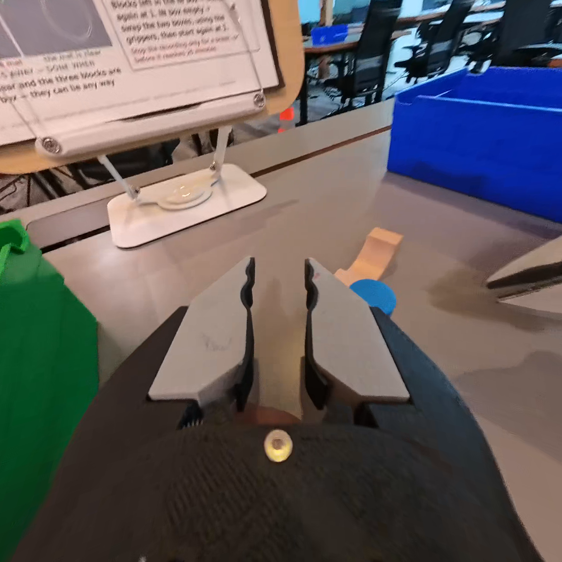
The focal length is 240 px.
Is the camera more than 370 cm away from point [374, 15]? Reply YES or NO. NO.
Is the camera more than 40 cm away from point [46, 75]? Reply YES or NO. NO.
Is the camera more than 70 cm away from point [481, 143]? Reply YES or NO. NO.
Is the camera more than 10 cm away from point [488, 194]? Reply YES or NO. YES.
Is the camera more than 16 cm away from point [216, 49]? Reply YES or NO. YES.
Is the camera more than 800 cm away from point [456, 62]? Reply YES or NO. NO.
